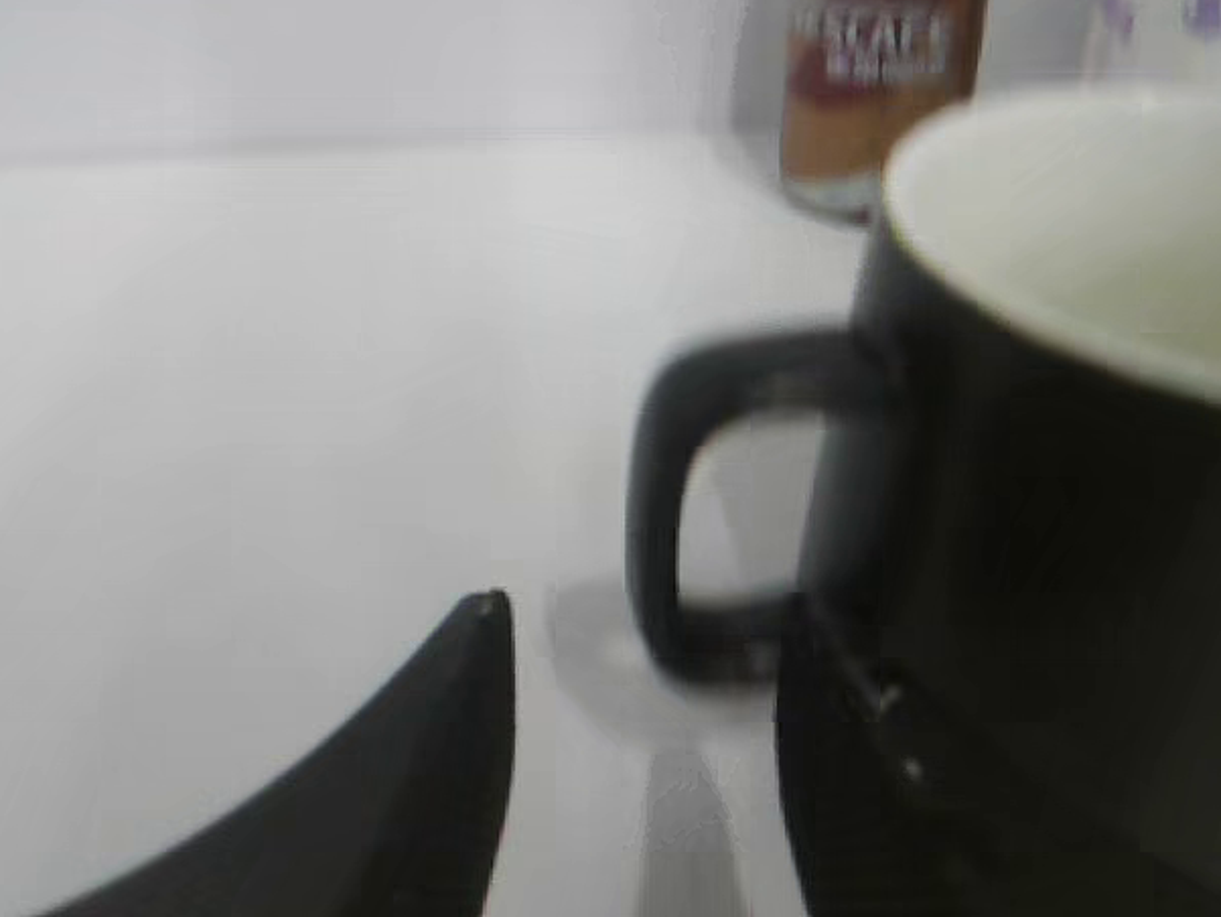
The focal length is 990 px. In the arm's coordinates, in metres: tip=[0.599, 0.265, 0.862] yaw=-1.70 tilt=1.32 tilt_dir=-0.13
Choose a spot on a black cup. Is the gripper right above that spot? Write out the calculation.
Black cup: at (1065, 471)
Going straight down, the gripper lands at: (637, 865)
Error right in the image ≈ 0.042 m
Error up in the image ≈ 0.001 m
Image right, in the arm's axes = (cos(yaw), sin(yaw)) = (cos(-1.70), sin(-1.70)) = (-0.129, -0.992)
Image up, in the arm's axes = (-sin(yaw), cos(yaw)) = (0.992, -0.129)
Move = error right · image right + error up · image up = 0.042 · (-0.129, -0.992) + 0.001 · (0.992, -0.129) = (-0.004, -0.042) m
New position = tip + move = (0.599, 0.265) + (-0.004, -0.042) = (0.595, 0.223) m
Distance to move = √((-0.004)² + (-0.042)²) = 0.042 m
Lined up (within 0.02 m)? 0.042 ≥ 0.02, so no
